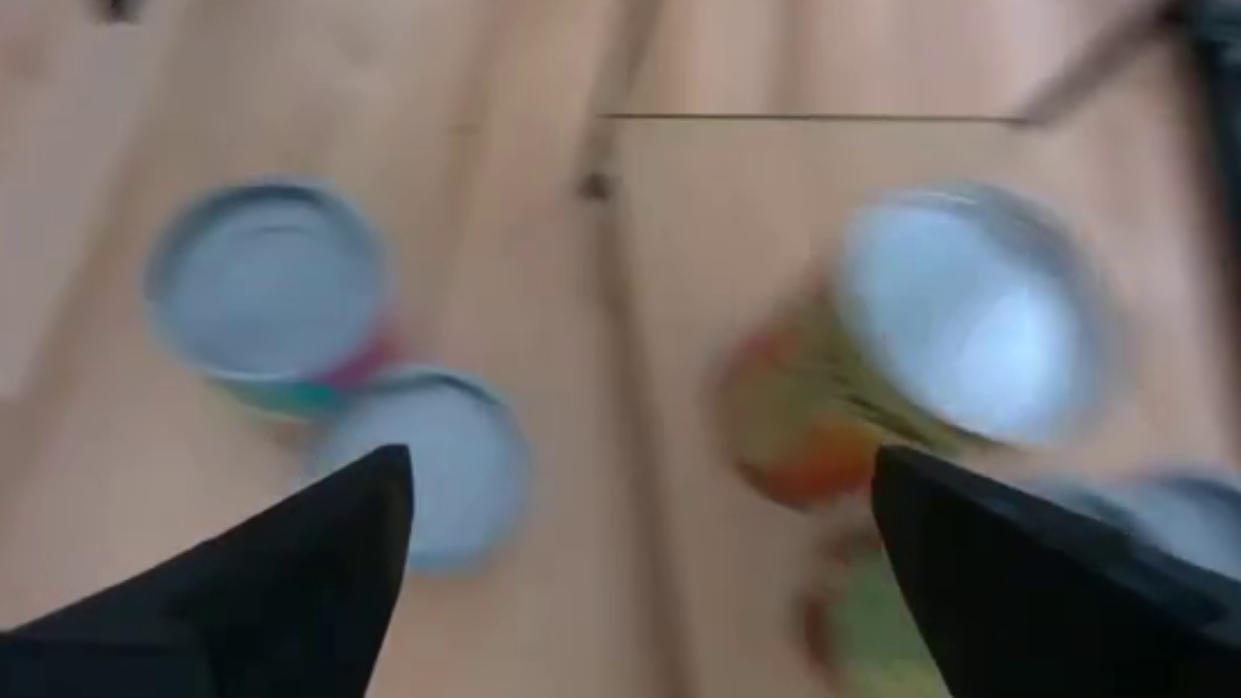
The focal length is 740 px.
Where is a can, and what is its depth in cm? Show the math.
Pixel: (264, 269)
Edge pixels: (190, 206), (362, 378)
Apparent span = √((362 − 190)² + (378 − 206)²) = 243 px
Real span ≈ 6.8 cm
Depth = focal length × real span / apparent span = 740 × 6.8 / 243 = 20.7 cm
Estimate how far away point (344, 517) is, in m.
0.082
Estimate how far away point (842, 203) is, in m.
0.295
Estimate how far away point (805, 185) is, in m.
0.295
